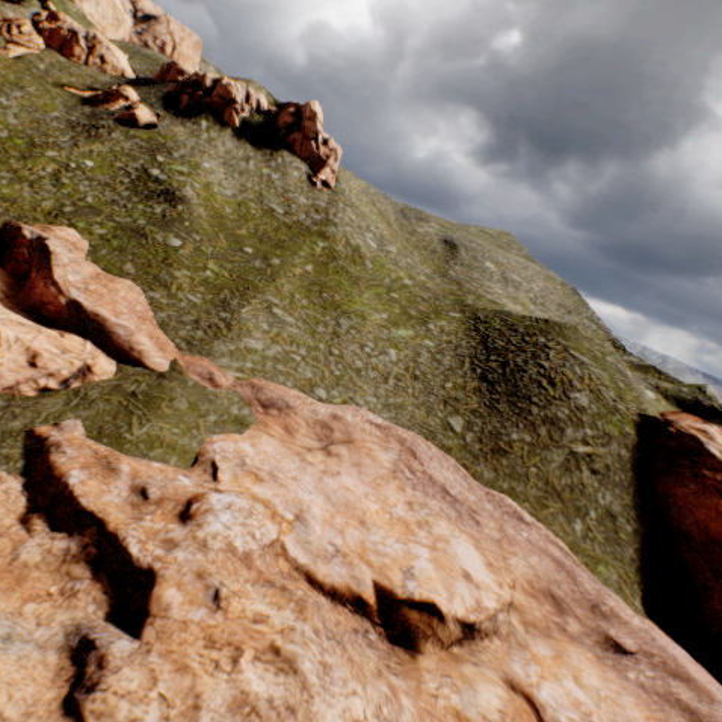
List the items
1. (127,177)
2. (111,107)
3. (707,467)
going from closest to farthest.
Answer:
(707,467)
(127,177)
(111,107)

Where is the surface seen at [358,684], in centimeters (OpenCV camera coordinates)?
(-10, 931, 1511)

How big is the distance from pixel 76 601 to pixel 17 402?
1282 cm

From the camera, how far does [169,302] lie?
33540mm

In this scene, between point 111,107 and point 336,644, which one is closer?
point 336,644

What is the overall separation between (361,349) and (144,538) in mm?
23305

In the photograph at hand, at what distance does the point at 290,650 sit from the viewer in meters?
14.6

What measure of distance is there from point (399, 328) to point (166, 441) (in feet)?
77.3

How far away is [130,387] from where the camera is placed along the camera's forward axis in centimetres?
2619

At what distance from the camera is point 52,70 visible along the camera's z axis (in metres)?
56.4

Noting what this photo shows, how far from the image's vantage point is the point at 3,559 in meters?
16.3

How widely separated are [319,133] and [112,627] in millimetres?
61061

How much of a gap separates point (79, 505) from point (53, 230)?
2534cm

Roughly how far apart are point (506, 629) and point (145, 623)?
1479cm

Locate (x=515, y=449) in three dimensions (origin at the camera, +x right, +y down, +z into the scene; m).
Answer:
(10.67, 5.89, 34.64)

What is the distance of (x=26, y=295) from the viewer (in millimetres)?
28892

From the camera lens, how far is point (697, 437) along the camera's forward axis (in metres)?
36.7

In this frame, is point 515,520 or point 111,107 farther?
point 111,107

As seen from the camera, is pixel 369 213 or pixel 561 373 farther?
pixel 369 213

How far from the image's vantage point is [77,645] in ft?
45.3

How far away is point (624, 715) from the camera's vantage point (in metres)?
20.1

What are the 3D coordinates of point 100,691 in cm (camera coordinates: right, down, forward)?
(-628, 782, 1227)

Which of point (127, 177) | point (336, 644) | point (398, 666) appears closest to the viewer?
point (336, 644)
